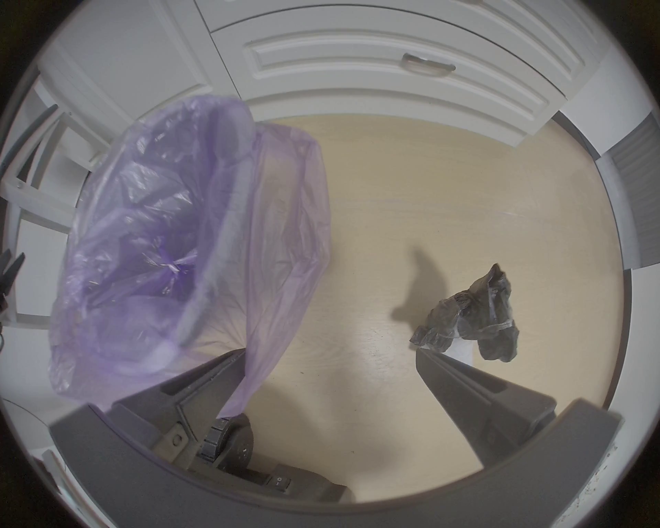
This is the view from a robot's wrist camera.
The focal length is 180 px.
Which has the lower depth value, the spot at pixel x=338, y=419 or the spot at pixel x=471, y=154?

Closer: the spot at pixel x=338, y=419

Range to the spot at pixel x=428, y=400 in cm?

The depth is 26.3 cm.

How far apart are the spot at pixel x=335, y=359 and the spot at pixel x=416, y=381 in real space, point to point in cm?

My estimate is 15.8 cm.

Where along the depth axis is the spot at pixel x=484, y=248, counting from the camera in cm?

It's about 30.0 cm away.

Is the spot at pixel x=416, y=381 in excess of 10 cm from the lens?

Yep

